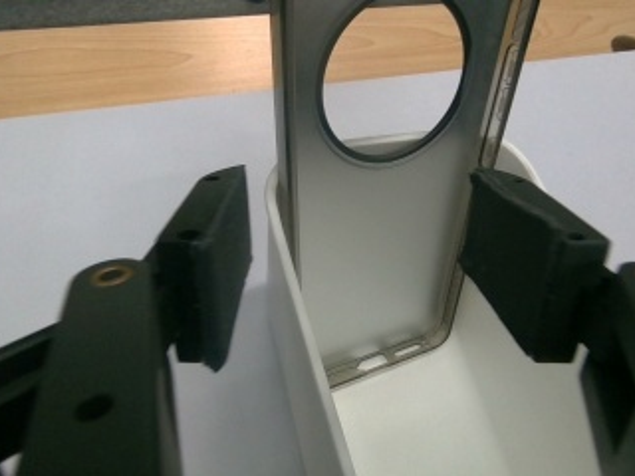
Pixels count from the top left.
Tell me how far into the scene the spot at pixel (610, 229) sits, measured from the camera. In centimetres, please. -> 26.8 cm
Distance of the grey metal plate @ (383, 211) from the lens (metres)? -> 0.157 m
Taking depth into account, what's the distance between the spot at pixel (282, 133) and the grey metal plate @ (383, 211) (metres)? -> 0.054 m
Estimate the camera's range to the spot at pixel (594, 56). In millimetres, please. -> 351 mm
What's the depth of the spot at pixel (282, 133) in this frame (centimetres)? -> 12.0 cm
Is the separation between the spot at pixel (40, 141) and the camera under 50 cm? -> yep
